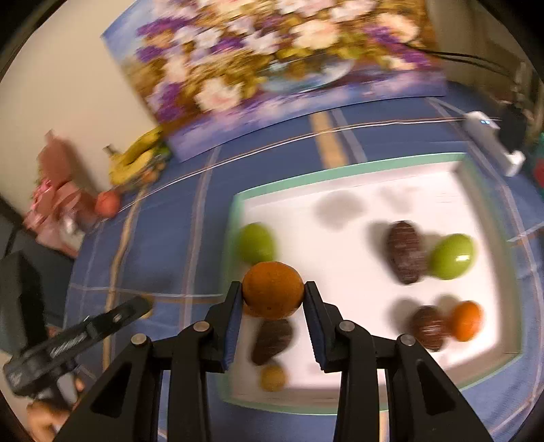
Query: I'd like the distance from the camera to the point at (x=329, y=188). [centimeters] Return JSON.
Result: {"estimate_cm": 23.2}
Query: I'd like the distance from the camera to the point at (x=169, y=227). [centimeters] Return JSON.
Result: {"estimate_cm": 32.5}
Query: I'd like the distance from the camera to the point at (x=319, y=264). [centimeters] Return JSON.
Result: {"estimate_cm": 20.1}
